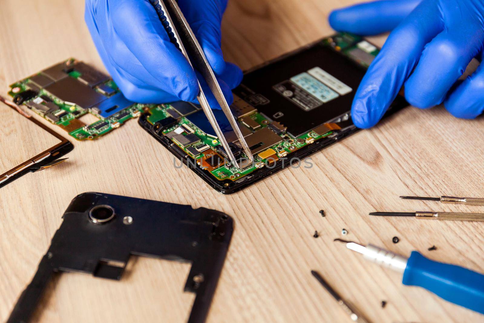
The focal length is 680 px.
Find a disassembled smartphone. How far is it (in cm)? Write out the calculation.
Position in the image: (272, 114)
Edges: (177, 157), (378, 50)
Apparent span = sqrt((378 - 177)^2 + (157 - 50)^2) = 228 px
Actual span ≈ 13.0 cm
Distance from the camera = focal length * actual span / apparent span = 680 * 13.0 / 228 = 38.8 cm
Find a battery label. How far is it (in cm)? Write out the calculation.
Position in the image: (314, 87)
Edges: (294, 76), (335, 98)
Apparent span = sqrt((335 - 294)^2 + (98 - 76)^2) = 47 px
Actual span ≈ 2.8 cm
Distance from the camera = focal length * actual span / apparent span = 680 * 2.8 / 47 = 40.5 cm
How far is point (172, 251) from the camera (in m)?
0.321
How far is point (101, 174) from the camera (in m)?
0.361
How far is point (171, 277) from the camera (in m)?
0.317
